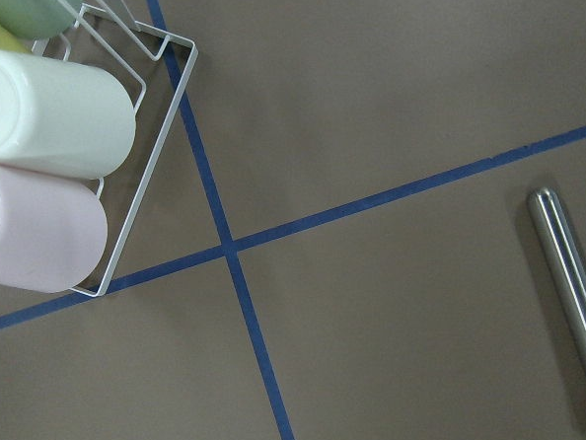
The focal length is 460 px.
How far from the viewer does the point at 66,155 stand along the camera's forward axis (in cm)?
25.9

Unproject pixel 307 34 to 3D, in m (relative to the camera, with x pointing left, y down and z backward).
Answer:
(-0.012, -0.160, -0.399)

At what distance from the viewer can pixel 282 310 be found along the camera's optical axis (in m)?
0.37

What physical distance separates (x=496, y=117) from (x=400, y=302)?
17.6 cm

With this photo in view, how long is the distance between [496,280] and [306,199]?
0.554 feet

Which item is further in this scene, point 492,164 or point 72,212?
point 492,164

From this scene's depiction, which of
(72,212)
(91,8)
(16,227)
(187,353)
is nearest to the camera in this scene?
(16,227)

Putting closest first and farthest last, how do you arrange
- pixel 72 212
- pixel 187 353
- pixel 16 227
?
pixel 16 227
pixel 72 212
pixel 187 353

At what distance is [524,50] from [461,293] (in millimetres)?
214

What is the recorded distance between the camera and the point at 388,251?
1.243ft

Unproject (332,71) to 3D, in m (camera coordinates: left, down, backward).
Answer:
(-0.034, -0.127, -0.395)

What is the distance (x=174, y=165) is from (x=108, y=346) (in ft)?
0.52

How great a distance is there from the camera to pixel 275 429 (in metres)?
0.36

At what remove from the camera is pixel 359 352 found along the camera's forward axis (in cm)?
37.0

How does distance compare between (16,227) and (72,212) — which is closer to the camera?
(16,227)

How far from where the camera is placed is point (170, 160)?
1.269 ft

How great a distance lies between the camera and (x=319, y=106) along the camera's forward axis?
392 mm

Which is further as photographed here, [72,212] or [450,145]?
[450,145]

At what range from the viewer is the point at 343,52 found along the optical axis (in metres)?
0.40

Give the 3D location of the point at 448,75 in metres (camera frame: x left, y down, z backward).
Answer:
(-0.132, -0.123, -0.395)

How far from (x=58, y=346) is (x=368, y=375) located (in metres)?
0.25

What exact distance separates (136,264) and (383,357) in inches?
8.48

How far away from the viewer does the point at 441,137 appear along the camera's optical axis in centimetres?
38.9
